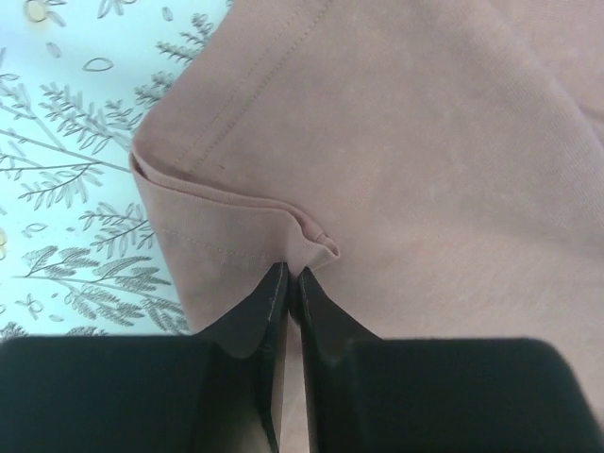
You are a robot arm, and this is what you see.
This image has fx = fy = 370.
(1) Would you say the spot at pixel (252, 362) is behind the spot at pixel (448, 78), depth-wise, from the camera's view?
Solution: no
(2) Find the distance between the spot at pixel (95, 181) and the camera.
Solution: 15.3 centimeters
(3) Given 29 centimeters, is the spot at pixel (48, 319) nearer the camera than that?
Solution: yes
